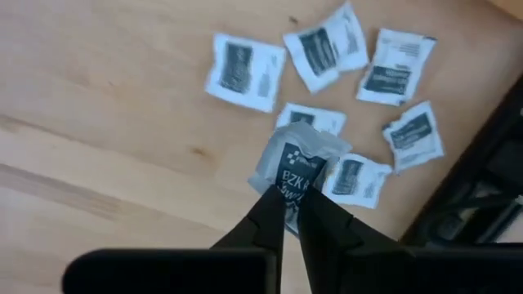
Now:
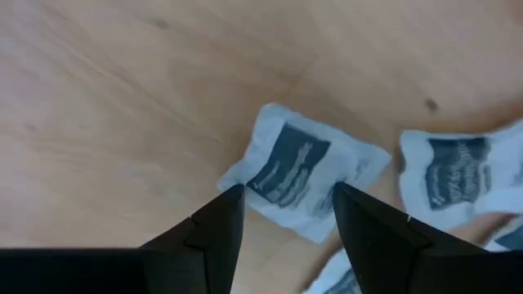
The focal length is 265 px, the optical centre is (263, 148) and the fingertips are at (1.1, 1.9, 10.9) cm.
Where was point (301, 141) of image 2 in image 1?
[237, 50]
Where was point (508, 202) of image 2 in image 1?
[356, 61]
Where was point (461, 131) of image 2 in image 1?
[309, 26]
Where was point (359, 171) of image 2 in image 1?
[274, 63]
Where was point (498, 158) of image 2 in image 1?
[336, 37]
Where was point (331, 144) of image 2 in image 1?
[253, 49]
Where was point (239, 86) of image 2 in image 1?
[197, 30]
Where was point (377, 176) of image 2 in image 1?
[283, 63]
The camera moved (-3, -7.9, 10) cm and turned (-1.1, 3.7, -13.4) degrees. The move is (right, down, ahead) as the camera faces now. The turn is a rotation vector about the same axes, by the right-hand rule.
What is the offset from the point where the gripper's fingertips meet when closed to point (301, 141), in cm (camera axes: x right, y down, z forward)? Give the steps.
Same point in image 1: (237, 50)
Lens distortion: small
Without the rotation = (237, 50) rotated by (1.1, -3.7, 13.4) degrees = (244, 38)
Parallax in y = 38 - 141 = -103 px
Pixels from centre = 38 - 148 = -110 px
Depth = (focal length * move down - pixels from centre * move ahead) / parallax = (265 * (-7.9) - (-110) * 10) / (-103) = (-2093.5 - (-1100)) / (-103) = -993.5 / (-103) = 9.6 cm
Right of the camera = (x - centre x) * depth / focal length = (301 - 263) * 9.6 / 265 = 1.4 cm
Down from the camera = (y - centre y) * depth / focal length = (141 - 148) * 9.6 / 265 = -0.3 cm
From the fingertips = (right, down, depth) - fingertips = (1.4, -0.3, 9.6) - (1.1, 1.9, 10.9) = (0.3, -2.2, -1.3) cm
Between the fingers? no
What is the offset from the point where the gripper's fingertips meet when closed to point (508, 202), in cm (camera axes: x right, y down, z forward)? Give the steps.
Same point in image 1: (356, 61)
Lens distortion: small
Without the rotation = (356, 61) rotated by (1.1, -3.7, 13.4) degrees = (356, 79)
Parallax in x = 356 - 508 = -152 px
Pixels from centre = 356 - 263 = 93 px
Depth = (focal length * move right - pixels from centre * move ahead) / parallax = (265 * (-3) - 93 * 10) / (-152) = (-795 - 930) / (-152) = -1725 / (-152) = 11.3 cm
Right of the camera ≈ 10.6 cm
Down from the camera ≈ 2.3 cm
From the fingertips = (right, down, depth) - fingertips = (10.6, 2.3, 11.3) - (1.1, 1.9, 10.9) = (9.5, 0.4, 0.4) cm
Between the fingers? no
